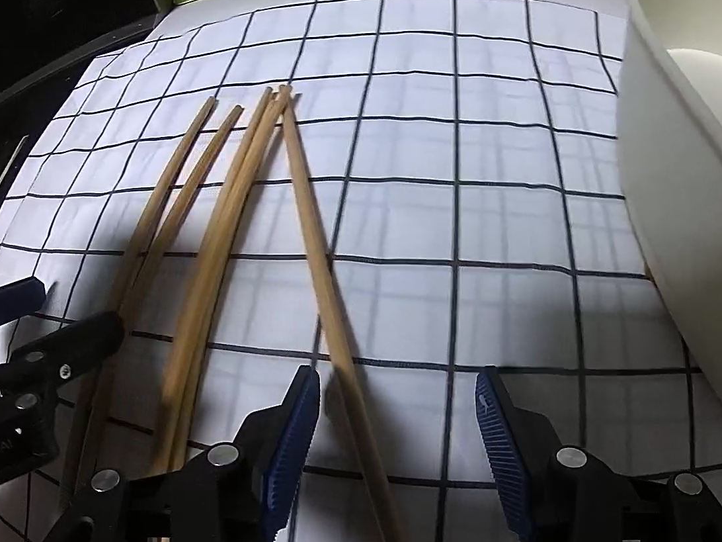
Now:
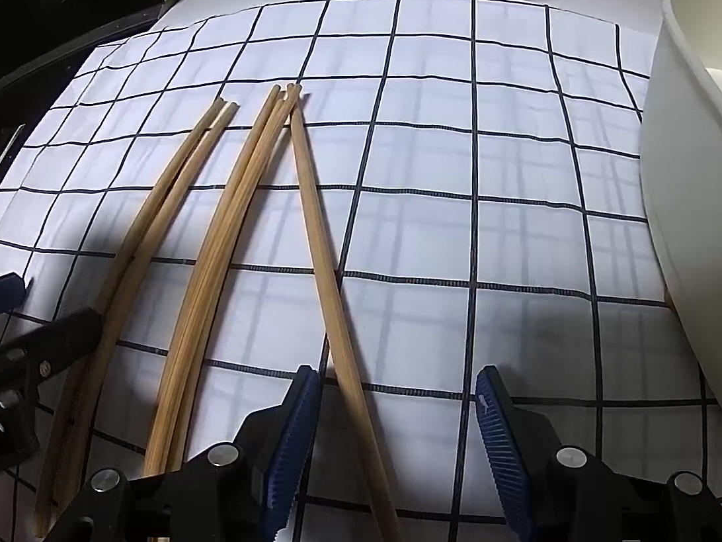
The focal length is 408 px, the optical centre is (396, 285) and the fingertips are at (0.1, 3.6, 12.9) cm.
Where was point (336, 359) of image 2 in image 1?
[329, 337]
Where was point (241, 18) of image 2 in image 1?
[233, 24]
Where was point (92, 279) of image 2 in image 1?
[101, 276]
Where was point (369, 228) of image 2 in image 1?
[357, 215]
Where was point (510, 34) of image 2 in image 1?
[490, 27]
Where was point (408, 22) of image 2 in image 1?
[392, 21]
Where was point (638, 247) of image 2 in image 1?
[616, 223]
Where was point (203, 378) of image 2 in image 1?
[207, 361]
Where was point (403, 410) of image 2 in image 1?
[393, 382]
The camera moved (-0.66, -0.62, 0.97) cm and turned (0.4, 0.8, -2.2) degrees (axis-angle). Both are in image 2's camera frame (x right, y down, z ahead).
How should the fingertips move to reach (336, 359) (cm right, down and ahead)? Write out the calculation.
Same point in image 1: (329, 337)
Lens distortion: small
With the camera's turn undone = (329, 337) rotated by (-0.4, -0.8, 2.2) degrees = (321, 337)
Disparity in y = 337 - 359 = -22 px
Pixels from centre = 337 - 285 = 52 px
Depth = (focal length * move down - pixels from centre * move ahead) / disparity = (408 * (-0.62) - 52 * 0.97) / (-22) = (-252.96 - 50.44) / (-22) = -303.4 / (-22) = 13.8 cm
Right of the camera = (x - centre x) * depth / focal length = (336 - 396) * 13.8 / 408 = -2.0 cm
Down from the camera = (y - centre y) * depth / focal length = (359 - 285) * 13.8 / 408 = 2.5 cm
From the fingertips = (right, down, depth) - fingertips = (-2.0, 2.5, 13.8) - (0.1, 3.6, 12.9) = (-2.1, -1.1, 0.9) cm
Between the fingers? maybe
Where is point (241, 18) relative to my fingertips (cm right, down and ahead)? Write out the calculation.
Same point in image 1: (233, 24)
Lens distortion: too large to triangulate
Estimated depth ~ 22.0 cm
Right of the camera ~ -10.6 cm
Down from the camera ~ -18.2 cm
From the fingertips = (right, down, depth) - fingertips = (-10.6, -18.2, 22.0) - (0.1, 3.6, 12.9) = (-10.7, -21.8, 9.1) cm
Between the fingers? no
